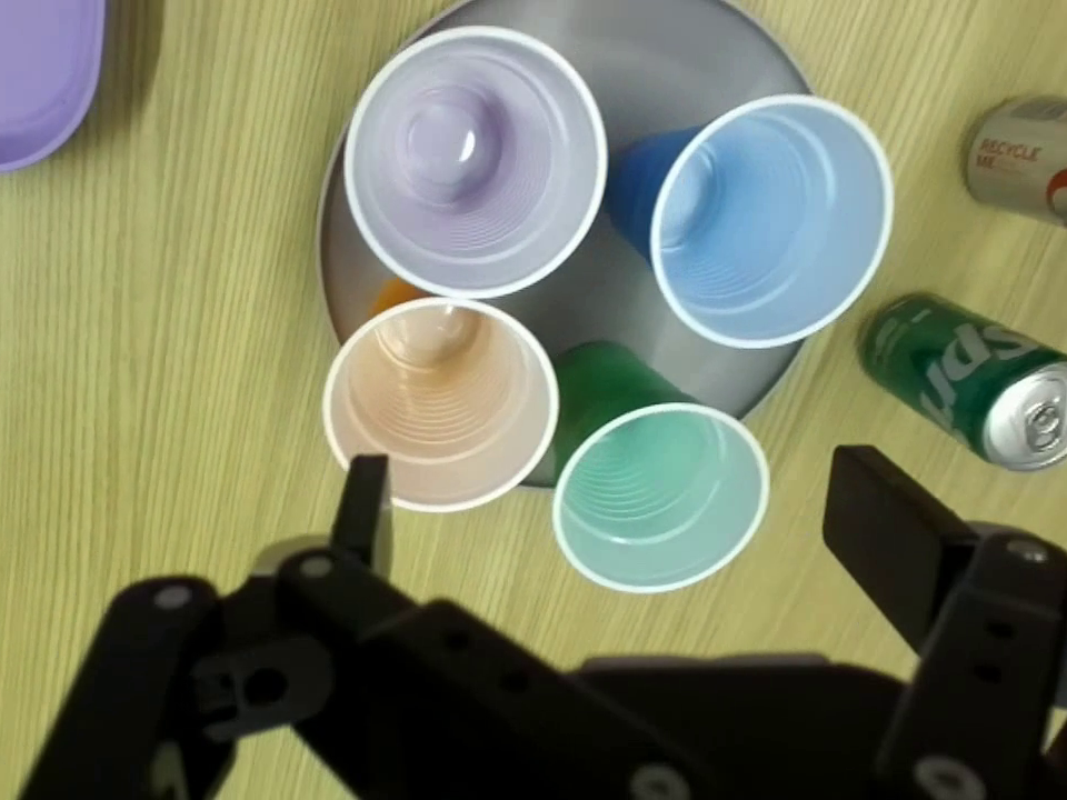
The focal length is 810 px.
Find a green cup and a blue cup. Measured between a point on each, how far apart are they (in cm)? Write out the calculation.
Green cup: pixel (660, 500), depth ≈ 39.4 cm
Blue cup: pixel (774, 222), depth ≈ 36.7 cm
Gap across the image ≈ 13.6 cm
Depth gap = 39.4 - 36.7 = 2.7 cm
Total distance = √(gap across the image² + depth gap²) = √(13.6² + 2.7²) = 13.9 cm
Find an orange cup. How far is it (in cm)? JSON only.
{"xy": [439, 407], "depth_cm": 39.6}
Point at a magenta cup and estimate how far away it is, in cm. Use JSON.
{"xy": [475, 162], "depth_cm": 39.7}
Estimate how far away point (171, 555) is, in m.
0.478
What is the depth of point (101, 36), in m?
0.350
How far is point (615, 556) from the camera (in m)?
0.380
